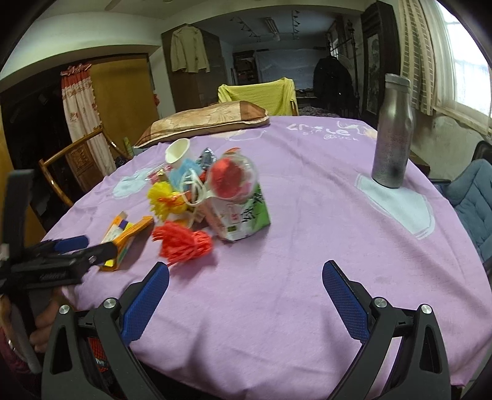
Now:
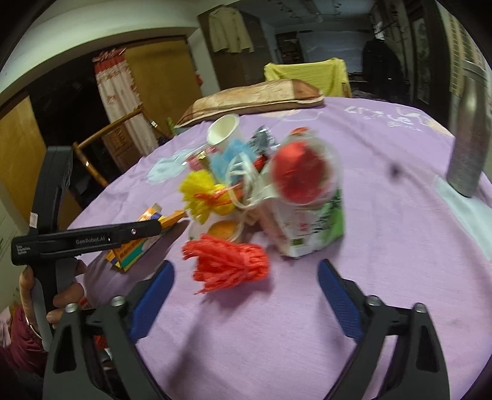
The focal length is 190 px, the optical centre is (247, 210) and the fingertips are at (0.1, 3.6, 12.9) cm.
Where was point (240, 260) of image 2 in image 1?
[191, 238]
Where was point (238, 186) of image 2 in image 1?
[188, 191]
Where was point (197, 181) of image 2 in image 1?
[160, 188]
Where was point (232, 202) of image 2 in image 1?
[185, 203]
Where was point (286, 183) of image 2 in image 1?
[218, 185]
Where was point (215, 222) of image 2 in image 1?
[173, 220]
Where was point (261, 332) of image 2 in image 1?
[211, 291]
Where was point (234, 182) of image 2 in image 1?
[185, 189]
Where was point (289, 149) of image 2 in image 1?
[220, 163]
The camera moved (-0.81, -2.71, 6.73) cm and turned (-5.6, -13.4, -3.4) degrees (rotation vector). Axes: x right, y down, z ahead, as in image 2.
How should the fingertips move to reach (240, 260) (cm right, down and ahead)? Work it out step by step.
Match in image 1: (191, 238)
Lens distortion: small
With the camera's turn undone = (191, 238) rotated by (5.6, 13.4, 3.4) degrees = (236, 217)
Disparity in y = 217 - 260 = -43 px
Pixels from centre = 217 - 210 = 7 px
Depth = (focal length * move down - pixels from centre * move ahead) / disparity = (190 * (-2.71) - 7 * 6.73) / (-43) = (-514.9 - 47.11) / (-43) = -562.01 / (-43) = 13.1 cm
Right of the camera = (x - centre x) * depth / focal length = (240 - 247) * 13.1 / 190 = -0.5 cm
Down from the camera = (y - centre y) * depth / focal length = (260 - 210) * 13.1 / 190 = 3.4 cm
Offset = (right, down, depth) - fingertips = (-0.5, 3.4, 13.1) - (0.1, 3.6, 12.9) = (-0.6, -0.2, 0.2) cm
Would the fingertips close on that exact spot? yes
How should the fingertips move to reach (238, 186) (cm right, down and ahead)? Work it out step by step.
Match in image 1: (188, 191)
Lens distortion: small
With the camera's turn undone = (188, 191) rotated by (5.6, 13.4, 3.4) degrees = (235, 171)
Disparity in y = 171 - 186 = -15 px
Pixels from centre = 171 - 210 = -39 px
Depth = (focal length * move down - pixels from centre * move ahead) / disparity = (190 * (-2.71) - (-39) * 6.73) / (-15) = (-514.9 - (-262.47)) / (-15) = -252.43 / (-15) = 16.8 cm
Right of the camera = (x - centre x) * depth / focal length = (238 - 247) * 16.8 / 190 = -0.8 cm
Down from the camera = (y - centre y) * depth / focal length = (186 - 210) * 16.8 / 190 = -2.1 cm
Offset = (right, down, depth) - fingertips = (-0.8, -2.1, 16.8) - (0.1, 3.6, 12.9) = (-0.9, -5.7, 3.9) cm
Would the fingertips close on that exact spot? no
